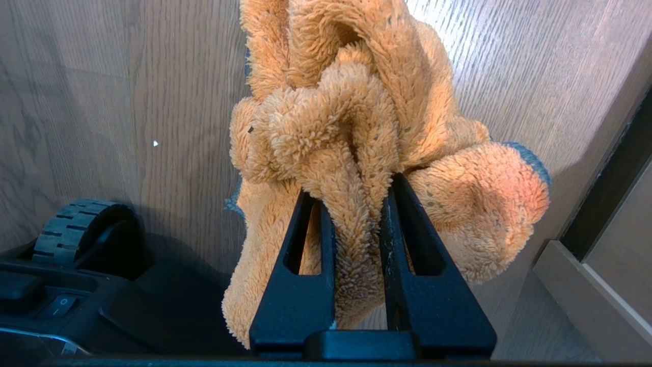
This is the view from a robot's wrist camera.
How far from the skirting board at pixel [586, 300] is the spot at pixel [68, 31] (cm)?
64.1 centimeters
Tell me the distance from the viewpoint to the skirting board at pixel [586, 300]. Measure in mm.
347 millimeters
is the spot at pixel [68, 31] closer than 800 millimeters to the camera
yes
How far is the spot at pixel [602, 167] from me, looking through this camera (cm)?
36.9 centimeters
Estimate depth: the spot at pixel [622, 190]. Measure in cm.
34.2 centimeters
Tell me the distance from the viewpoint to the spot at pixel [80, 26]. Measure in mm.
361 millimeters
